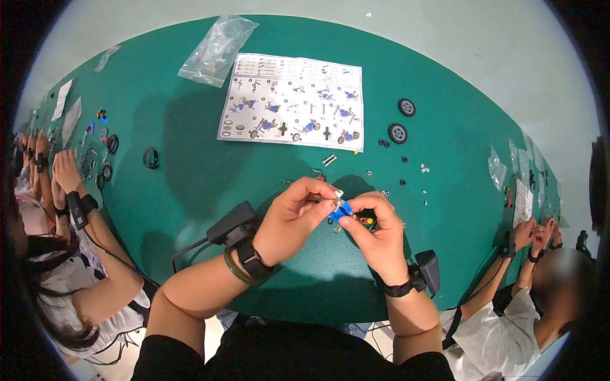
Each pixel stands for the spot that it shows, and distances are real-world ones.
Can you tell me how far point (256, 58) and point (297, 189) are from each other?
0.249 meters

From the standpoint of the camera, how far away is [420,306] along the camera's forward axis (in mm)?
240

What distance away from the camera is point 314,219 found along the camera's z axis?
0.743 ft

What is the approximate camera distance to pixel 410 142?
1.022 ft

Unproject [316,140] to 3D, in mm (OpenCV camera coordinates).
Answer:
(15, -69, 293)

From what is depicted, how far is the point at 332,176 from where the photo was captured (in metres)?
0.296

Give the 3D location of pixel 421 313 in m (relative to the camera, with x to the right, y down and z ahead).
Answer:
(0.197, 0.219, 0.238)

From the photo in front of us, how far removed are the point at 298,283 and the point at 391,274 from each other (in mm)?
150

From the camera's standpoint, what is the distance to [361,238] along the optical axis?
241 millimetres

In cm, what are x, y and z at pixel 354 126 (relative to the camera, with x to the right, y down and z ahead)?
(7.8, -9.8, 30.3)

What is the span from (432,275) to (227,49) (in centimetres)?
50.4

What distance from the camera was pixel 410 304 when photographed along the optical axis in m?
0.239

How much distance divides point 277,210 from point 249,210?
0.042m

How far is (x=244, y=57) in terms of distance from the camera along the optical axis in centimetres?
27.9

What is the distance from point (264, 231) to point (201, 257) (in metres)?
0.146

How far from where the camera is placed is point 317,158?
297 mm

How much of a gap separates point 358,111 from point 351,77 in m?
0.071

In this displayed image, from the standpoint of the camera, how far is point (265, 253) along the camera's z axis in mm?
212
